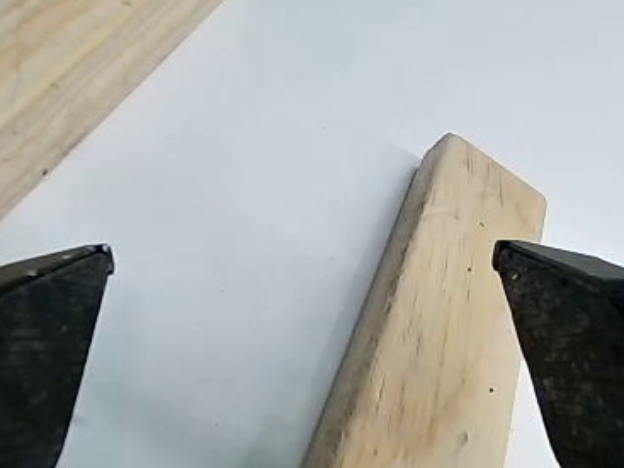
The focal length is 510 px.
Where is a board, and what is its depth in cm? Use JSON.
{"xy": [415, 416], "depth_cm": 11.3}
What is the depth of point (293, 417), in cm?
12.7
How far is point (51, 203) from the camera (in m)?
0.137
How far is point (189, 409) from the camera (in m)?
0.121
